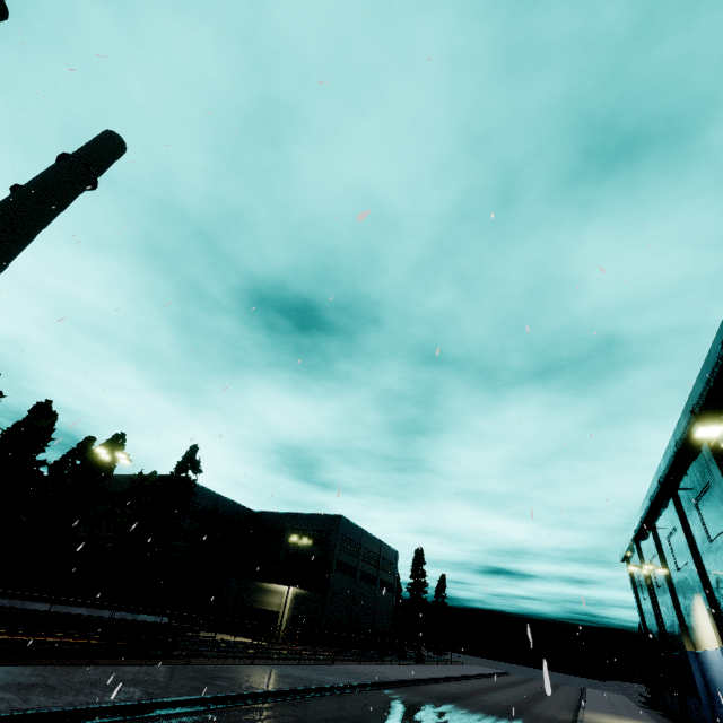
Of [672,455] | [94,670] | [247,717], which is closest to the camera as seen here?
[247,717]

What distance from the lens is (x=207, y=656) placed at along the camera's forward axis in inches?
825

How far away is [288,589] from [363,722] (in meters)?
27.7

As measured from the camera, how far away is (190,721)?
36.6ft

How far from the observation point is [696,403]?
17.9 meters

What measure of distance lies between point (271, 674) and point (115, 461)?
28039 millimetres

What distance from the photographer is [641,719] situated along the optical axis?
98.0 feet

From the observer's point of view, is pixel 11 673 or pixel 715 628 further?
pixel 715 628

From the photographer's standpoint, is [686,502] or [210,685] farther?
[686,502]

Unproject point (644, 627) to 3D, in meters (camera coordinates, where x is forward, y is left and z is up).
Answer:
(44.50, -34.84, -32.75)

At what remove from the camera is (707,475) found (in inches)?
860

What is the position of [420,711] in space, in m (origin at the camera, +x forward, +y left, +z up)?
(18.83, -3.09, -18.21)

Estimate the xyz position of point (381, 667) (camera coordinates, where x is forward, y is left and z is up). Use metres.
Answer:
(33.78, -1.85, -28.56)

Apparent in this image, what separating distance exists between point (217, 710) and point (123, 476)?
4936 cm

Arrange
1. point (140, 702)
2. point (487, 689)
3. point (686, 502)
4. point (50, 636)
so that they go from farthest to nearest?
1. point (487, 689)
2. point (686, 502)
3. point (50, 636)
4. point (140, 702)

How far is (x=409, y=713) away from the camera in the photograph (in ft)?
58.4

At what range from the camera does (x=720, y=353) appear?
14.8 meters

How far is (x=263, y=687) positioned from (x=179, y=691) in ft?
15.6

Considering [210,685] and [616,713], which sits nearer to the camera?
[210,685]

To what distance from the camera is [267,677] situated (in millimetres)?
18766

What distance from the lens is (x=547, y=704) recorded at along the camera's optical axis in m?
31.0

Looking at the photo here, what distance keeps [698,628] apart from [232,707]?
111 ft

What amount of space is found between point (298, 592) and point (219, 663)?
76.0 feet
